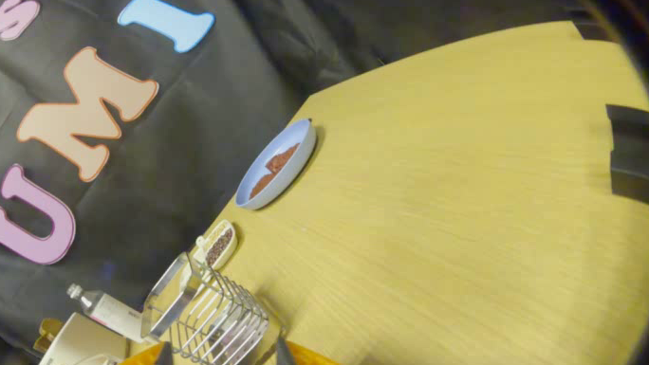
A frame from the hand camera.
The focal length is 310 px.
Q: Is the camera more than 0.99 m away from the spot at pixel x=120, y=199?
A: no
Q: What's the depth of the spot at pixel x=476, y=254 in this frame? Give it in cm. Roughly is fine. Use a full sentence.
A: Looking through the camera, the spot at pixel x=476, y=254 is about 17 cm away.
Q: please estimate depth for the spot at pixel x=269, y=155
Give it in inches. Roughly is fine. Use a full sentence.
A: In camera coordinates, the spot at pixel x=269, y=155 has a depth of 23 in.
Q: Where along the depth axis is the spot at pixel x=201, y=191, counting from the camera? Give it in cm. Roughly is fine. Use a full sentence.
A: In camera coordinates, the spot at pixel x=201, y=191 has a depth of 83 cm.
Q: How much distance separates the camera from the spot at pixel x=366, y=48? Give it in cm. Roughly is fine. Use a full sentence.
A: The camera is separated from the spot at pixel x=366, y=48 by 88 cm.
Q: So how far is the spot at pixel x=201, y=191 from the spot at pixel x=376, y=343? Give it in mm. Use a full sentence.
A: The segment joining the spot at pixel x=201, y=191 and the spot at pixel x=376, y=343 has a length of 772 mm.
